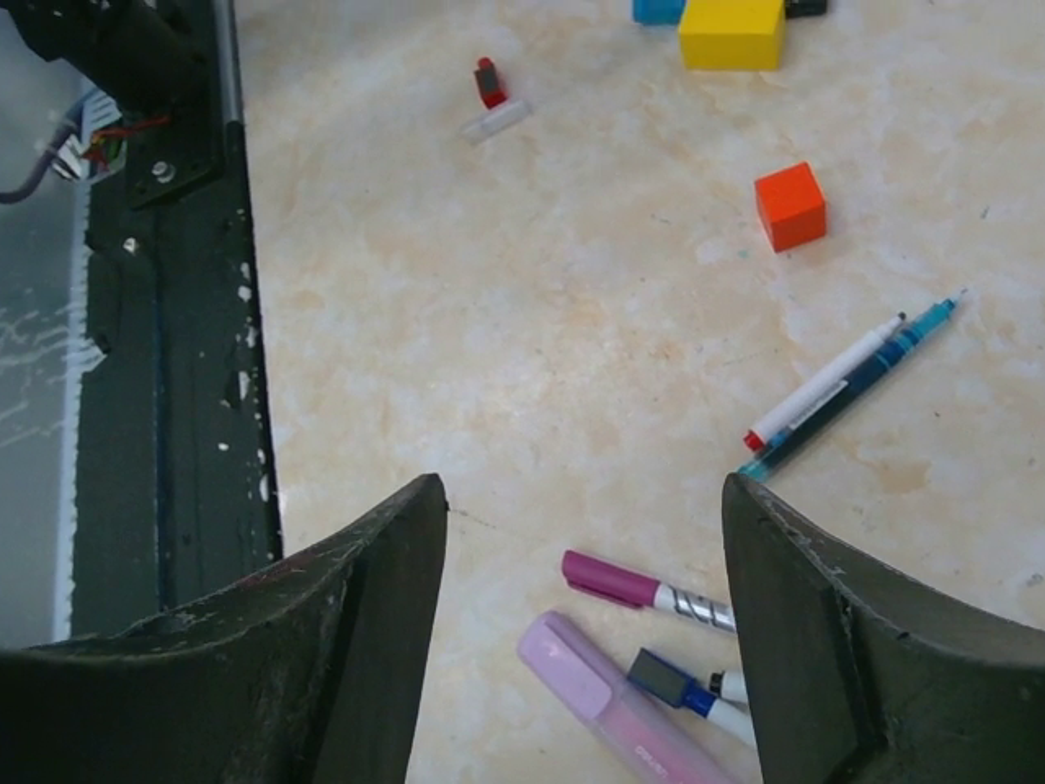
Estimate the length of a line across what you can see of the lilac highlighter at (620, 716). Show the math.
Physical size ≈ 2.2 cm
Opposite edges: (600, 738), (642, 694)
Size in pixels = √((642 − 600)² + (738 − 694)²) = 61 px
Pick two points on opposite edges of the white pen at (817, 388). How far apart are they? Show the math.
Physical size ≈ 8.6 cm
Opposite edges: (747, 446), (903, 320)
Size in pixels = √((903 − 747)² + (446 − 320)²) = 201 px
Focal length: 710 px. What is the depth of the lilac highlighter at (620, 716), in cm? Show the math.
Distance = focal length × physical size / size in pixels = 710 × 2.2 / 61 = 25.6 cm
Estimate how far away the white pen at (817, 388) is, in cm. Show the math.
Distance = focal length × physical size / size in pixels = 710 × 8.6 / 201 = 30.4 cm
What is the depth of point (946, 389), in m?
0.285
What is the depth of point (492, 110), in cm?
40.3
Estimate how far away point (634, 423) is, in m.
0.317
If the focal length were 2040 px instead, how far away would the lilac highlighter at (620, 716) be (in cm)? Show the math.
Distance = focal length × physical size / size in pixels = 2040 × 2.2 / 61 = 73.6 cm
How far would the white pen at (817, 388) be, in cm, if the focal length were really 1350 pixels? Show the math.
Distance = focal length × physical size / size in pixels = 1350 × 8.6 / 201 = 57.8 cm
